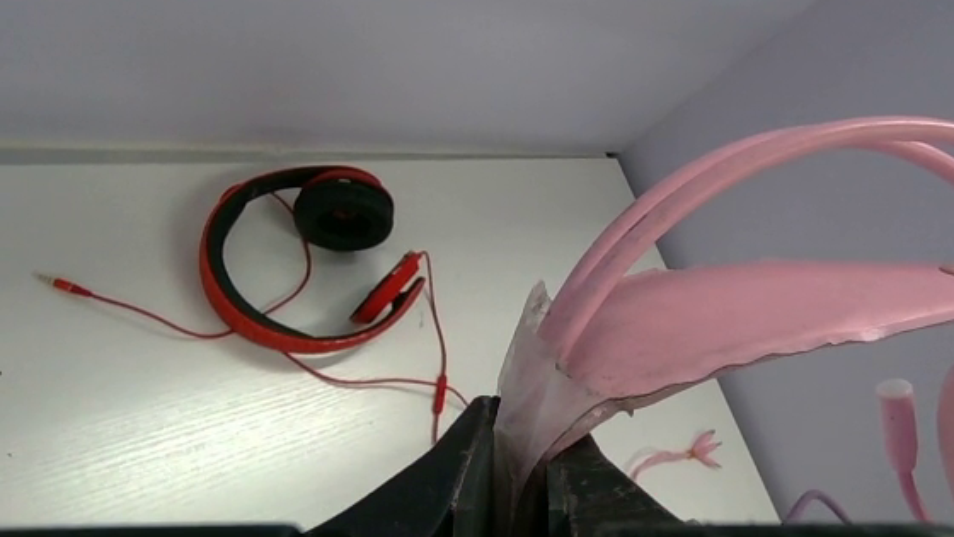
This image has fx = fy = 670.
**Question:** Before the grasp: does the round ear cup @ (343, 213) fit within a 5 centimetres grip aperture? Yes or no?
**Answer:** no

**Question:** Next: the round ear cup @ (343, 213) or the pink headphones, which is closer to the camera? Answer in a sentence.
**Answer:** Looking at the round ear cup @ (343, 213) and the pink headphones, what sits nearer the lens is the pink headphones.

